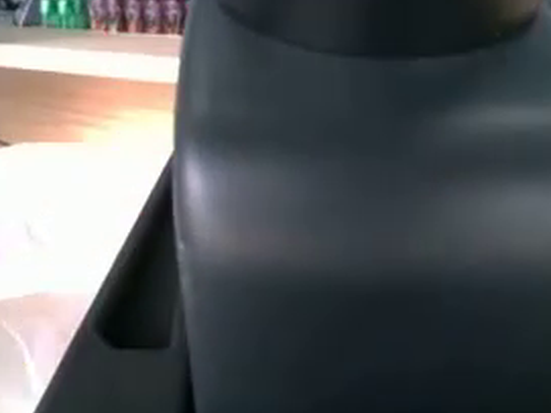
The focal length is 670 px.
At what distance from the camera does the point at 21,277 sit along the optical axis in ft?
1.544

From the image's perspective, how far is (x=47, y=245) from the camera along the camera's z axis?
1.532 ft

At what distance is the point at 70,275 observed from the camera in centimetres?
47.8

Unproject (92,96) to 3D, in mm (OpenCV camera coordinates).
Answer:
(-193, -116, 702)

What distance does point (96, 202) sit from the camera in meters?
0.449

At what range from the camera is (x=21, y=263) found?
0.468 meters

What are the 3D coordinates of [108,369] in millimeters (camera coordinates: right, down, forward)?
(-19, 19, 78)

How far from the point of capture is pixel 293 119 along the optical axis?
5.7cm

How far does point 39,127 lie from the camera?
0.740m

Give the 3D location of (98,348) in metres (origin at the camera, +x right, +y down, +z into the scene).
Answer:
(-0.021, 0.017, 0.080)

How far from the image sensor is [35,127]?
2.431 feet

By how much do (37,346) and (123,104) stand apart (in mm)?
311

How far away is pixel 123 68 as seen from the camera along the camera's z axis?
0.551 m
